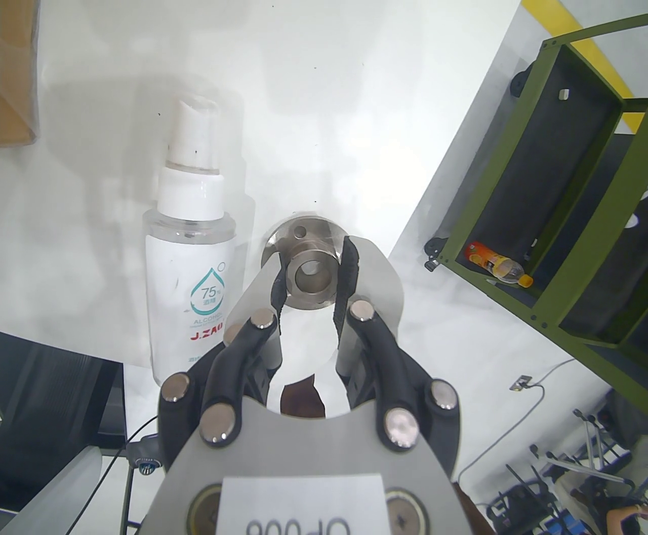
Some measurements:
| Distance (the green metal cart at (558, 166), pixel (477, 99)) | 33 cm |
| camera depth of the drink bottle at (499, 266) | 67 cm |
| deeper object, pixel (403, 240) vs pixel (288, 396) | pixel (403, 240) |
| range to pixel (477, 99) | 69 cm |
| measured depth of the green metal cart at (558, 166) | 69 cm |
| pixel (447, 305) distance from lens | 100 cm |
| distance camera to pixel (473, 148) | 75 cm |
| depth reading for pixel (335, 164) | 14 cm |
